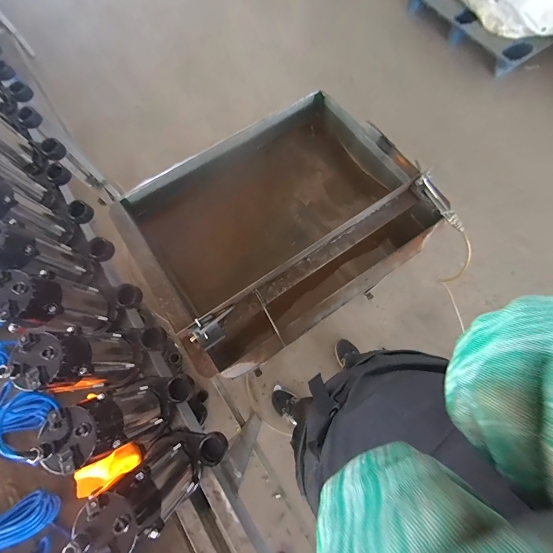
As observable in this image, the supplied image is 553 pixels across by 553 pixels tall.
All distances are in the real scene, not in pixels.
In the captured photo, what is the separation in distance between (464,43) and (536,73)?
1.573ft

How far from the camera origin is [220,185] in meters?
0.886

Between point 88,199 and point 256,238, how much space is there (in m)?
1.138

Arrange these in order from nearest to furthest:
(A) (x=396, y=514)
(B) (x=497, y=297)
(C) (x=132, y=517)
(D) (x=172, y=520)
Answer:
(A) (x=396, y=514) < (C) (x=132, y=517) < (D) (x=172, y=520) < (B) (x=497, y=297)

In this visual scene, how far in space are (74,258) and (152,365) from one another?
317 mm

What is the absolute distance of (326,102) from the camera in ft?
2.981

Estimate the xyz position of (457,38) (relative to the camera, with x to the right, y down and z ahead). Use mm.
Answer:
(1169, -1535, 1836)

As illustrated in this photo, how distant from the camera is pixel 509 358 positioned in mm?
120

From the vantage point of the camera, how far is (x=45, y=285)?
494 millimetres

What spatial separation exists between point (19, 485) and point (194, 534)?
1.223 feet

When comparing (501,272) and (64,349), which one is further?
(501,272)

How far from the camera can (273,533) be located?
115.5cm

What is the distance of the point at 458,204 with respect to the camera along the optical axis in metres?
1.720

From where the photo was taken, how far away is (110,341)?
0.604 meters

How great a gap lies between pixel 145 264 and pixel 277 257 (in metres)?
0.416

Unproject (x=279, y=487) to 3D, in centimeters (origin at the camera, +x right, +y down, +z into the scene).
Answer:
(1.2, 81.9, 110.6)

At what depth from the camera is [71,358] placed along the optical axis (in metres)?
0.442

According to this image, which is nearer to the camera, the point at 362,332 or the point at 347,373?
the point at 347,373

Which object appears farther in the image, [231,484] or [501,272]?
[501,272]

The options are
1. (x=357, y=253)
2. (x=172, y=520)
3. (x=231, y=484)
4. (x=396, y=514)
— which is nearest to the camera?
(x=396, y=514)

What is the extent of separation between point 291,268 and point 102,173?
1340 mm

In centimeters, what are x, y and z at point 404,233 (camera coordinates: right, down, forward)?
(39.6, -13.1, 87.8)

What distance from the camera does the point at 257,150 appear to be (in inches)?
34.89
